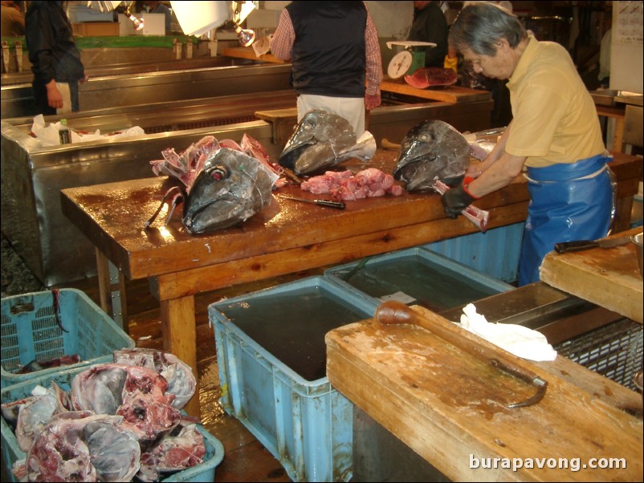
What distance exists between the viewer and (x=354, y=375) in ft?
5.56

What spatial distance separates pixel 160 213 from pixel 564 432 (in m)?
2.20

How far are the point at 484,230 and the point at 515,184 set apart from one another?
1.21 ft

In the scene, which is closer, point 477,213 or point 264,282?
point 477,213

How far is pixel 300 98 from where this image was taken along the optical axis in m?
4.83

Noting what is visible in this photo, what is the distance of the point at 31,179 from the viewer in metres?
4.35

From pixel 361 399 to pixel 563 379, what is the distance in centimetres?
49

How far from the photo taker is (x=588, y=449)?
4.35ft

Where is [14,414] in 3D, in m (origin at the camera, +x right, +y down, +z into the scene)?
(-1.16, 0.65, 2.54)

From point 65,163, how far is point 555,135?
307 cm

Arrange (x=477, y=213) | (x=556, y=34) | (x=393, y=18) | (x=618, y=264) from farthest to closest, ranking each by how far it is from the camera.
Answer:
1. (x=556, y=34)
2. (x=393, y=18)
3. (x=477, y=213)
4. (x=618, y=264)

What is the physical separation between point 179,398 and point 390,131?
372 centimetres

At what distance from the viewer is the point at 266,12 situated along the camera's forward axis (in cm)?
924

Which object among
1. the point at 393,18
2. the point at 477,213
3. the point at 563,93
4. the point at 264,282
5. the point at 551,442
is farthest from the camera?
the point at 393,18

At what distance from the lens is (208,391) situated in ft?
11.5

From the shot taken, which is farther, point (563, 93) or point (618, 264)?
point (563, 93)

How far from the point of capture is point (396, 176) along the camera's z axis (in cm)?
352

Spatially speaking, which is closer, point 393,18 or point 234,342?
point 234,342

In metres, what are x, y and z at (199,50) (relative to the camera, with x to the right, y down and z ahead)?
(-1.62, -2.53, 8.91)

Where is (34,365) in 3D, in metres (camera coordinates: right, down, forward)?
(-1.36, 0.59, 3.17)

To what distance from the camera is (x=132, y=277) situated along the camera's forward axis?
8.66ft

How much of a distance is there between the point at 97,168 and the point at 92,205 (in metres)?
1.40

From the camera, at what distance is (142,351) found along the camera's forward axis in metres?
2.66
